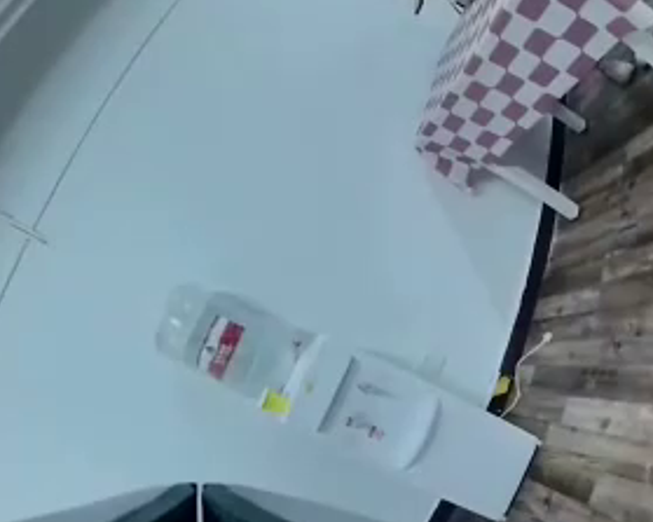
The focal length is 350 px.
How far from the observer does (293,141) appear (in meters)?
1.517

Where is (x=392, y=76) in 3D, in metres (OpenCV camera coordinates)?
(0.340, -0.868, 1.682)

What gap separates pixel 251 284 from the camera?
133.9cm

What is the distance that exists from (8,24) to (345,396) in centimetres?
222.7

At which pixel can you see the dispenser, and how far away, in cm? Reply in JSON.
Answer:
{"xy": [396, 410], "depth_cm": 106.1}

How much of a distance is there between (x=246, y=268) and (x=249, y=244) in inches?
3.75

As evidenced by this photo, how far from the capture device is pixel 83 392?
1.112m

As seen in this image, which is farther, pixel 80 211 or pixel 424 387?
pixel 80 211

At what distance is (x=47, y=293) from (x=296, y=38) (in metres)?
1.689

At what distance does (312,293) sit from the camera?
1369 millimetres

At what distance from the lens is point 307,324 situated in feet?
4.389

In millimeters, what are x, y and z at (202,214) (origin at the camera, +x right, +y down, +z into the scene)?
(-489, -199, 1376)

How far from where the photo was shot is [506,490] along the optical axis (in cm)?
102.7

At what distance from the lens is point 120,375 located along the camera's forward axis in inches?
45.64

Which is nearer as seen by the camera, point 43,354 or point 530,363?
point 43,354

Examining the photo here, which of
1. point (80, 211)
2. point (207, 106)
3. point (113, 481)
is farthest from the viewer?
point (207, 106)

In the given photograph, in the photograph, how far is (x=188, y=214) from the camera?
1366mm

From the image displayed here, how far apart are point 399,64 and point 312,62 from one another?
1.366ft
